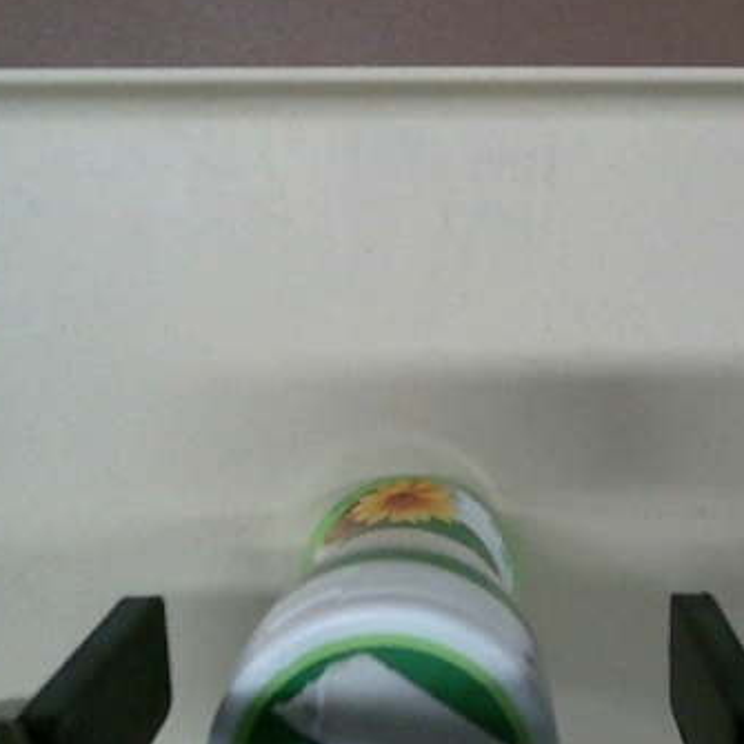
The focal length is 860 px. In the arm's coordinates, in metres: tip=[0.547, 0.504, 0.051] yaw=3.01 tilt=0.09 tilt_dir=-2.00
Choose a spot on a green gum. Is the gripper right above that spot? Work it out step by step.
Green gum: at (389, 685)
Where the gripper would land: (422, 601)
Error right in the picture ≈ -0.004 m
Error up in the picture ≈ -0.002 m
Picture right, in the arm's axes = (cos(yaw), sin(yaw)) = (cos(3.01), sin(3.01)) = (-0.991, 0.131)
Picture up, in the arm's axes = (-sin(yaw), cos(yaw)) = (-0.131, -0.991)
Move = error right × picture right + error up × picture up = -0.004 × (-0.991, 0.131) + (-0.002) × (-0.131, -0.991) = (0.004, 0.001) m
Target = tip + move = (0.547, 0.504) + (0.004, 0.001) = (0.551, 0.505) m
Length of the move = √(0.004² + 0.001²) = 0.004 m
Lined up (within 0.02 m)? 0.004 < 0.02, so yes
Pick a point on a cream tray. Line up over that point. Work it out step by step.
Cream tray: at (645, 285)
Where the gripper would land: (422, 601)
Error right in the picture ≈ 0.053 m
Error up in the picture ≈ 0.055 m
Picture right, in the arm's axes = (cos(yaw), sin(yaw)) = (cos(3.01), sin(3.01)) = (-0.991, 0.131)
Picture up, in the arm's axes = (-sin(yaw), cos(yaw)) = (-0.131, -0.991)
Move = error right × picture right + error up × picture up = 0.053 × (-0.991, 0.131) + 0.055 × (-0.131, -0.991) = (-0.060, -0.048) m
Target = tip + move = (0.547, 0.504) + (-0.060, -0.048) = (0.487, 0.456) m
Length of the move = √((-0.060)² + (-0.048)²) = 0.077 m
Lined up before moving (within 0.02 m)? 0.077 ≥ 0.02, so no
